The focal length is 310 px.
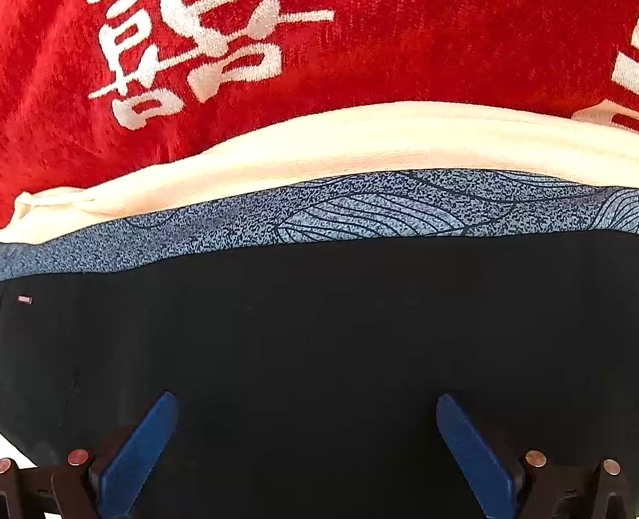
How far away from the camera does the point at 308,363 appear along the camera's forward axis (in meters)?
0.131

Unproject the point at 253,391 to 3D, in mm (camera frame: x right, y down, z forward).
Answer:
(-30, 59, 129)

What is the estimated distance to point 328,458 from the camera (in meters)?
0.113

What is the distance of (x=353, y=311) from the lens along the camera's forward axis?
0.136 m

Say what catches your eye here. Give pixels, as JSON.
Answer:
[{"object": "cream cloth", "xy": [352, 141]}, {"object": "blue patterned waistband", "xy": [352, 207]}, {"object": "red blanket", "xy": [352, 30]}]

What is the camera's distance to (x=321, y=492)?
108 mm

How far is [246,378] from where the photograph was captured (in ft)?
0.434

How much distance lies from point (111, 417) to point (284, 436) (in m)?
0.111

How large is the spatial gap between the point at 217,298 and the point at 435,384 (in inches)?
4.36

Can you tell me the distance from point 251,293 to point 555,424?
0.532 feet

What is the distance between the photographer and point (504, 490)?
53 millimetres

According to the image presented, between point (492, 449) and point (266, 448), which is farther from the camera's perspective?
point (266, 448)

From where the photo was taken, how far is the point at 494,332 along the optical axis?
0.399 ft

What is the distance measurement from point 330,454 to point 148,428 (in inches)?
2.97

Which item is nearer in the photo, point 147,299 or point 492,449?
point 492,449

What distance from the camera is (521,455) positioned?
6.0cm

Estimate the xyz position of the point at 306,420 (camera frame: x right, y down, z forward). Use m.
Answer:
(-0.005, 0.069, 0.121)

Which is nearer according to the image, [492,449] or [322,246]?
[492,449]
